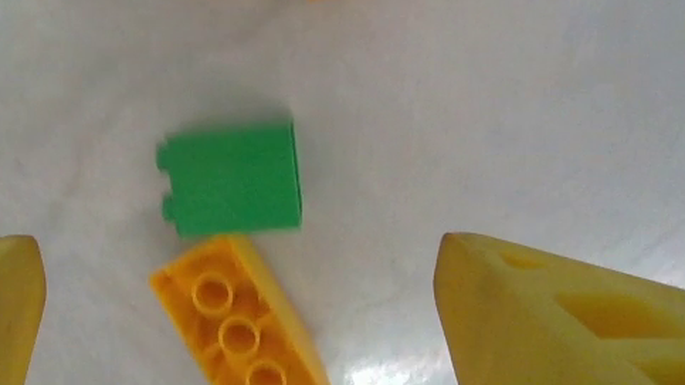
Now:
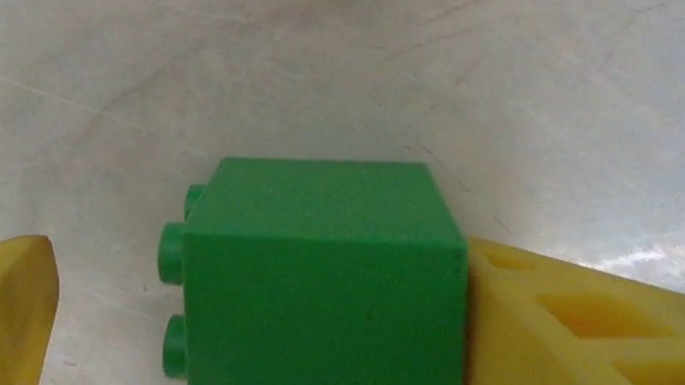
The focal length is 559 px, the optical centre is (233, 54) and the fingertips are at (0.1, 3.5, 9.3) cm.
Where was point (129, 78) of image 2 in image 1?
[130, 86]
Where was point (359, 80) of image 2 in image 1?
[248, 76]
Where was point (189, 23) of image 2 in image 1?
[160, 54]
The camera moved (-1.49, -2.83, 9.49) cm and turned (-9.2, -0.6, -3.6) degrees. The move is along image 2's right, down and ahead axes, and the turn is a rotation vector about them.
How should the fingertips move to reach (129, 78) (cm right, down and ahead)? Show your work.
Same point in image 1: (130, 86)
Lens distortion: small
Corrected for the turn = (130, 86) rotated by (9.2, 0.6, 3.6) degrees = (137, -10)
Shift in y = -10 - 78 = -88 px
Pixels from centre = -10 - 54 = -64 px
Depth = (focal length * move down - pixels from centre * move ahead) / shift = (559 * (-2.83) - (-64) * 9.49) / (-88) = (-1581.97 - (-607.36)) / (-88) = -974.61 / (-88) = 11.1 cm
Right of the camera = (x - centre x) * depth / focal length = (129 - 233) * 11.1 / 559 = -2.1 cm
Down from the camera = (y - centre y) * depth / focal length = (78 - 54) * 11.1 / 559 = 0.5 cm
Offset = (right, down, depth) - fingertips = (-2.1, 0.5, 11.1) - (0.1, 3.5, 9.3) = (-2.2, -3.0, 1.8) cm
Would the fingertips close on that exact spot? no
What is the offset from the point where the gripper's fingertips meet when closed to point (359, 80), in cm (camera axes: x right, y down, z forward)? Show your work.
Same point in image 1: (248, 76)
Lens distortion: small
Corrected for the turn = (248, 76) rotated by (9.2, 0.6, 3.6) degrees = (255, -13)
Shift in x = 255 - 359 = -104 px
Pixels from centre = 255 - 233 = 22 px
Depth = (focal length * move right - pixels from centre * move ahead) / shift = (559 * (-1.49) - 22 * 9.49) / (-104) = (-832.91 - 208.78) / (-104) = -1041.69 / (-104) = 10.0 cm
Right of the camera = (x - centre x) * depth / focal length = (359 - 233) * 10.0 / 559 = 2.3 cm
Down from the camera = (y - centre y) * depth / focal length = (80 - 54) * 10.0 / 559 = 0.5 cm
Offset = (right, down, depth) - fingertips = (2.3, 0.5, 10.0) - (0.1, 3.5, 9.3) = (2.2, -3.0, 0.7) cm
Would the fingertips close on that exact spot? no
